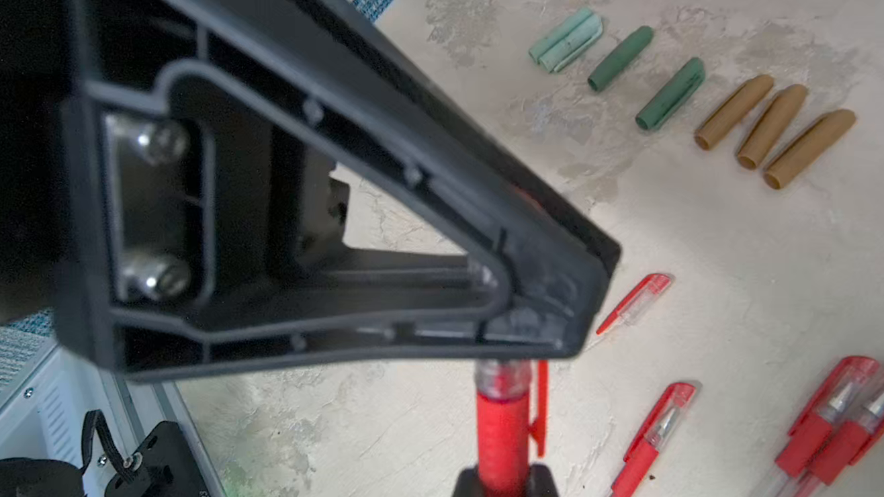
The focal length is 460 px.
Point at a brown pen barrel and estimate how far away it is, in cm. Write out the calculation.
Position in the image: (829, 127)
Opposite edges: (767, 183), (849, 110)
Size in the image = sqrt((849 - 767)^2 + (183 - 110)^2) = 110 px
Physical size ≈ 6.1 cm
Distance from the camera = focal length * physical size / size in the image = 460 * 6.1 / 110 = 25.5 cm
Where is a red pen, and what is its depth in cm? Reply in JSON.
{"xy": [856, 436], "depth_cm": 20.8}
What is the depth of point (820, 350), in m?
0.234
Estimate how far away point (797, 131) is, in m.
0.282
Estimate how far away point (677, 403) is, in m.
0.242
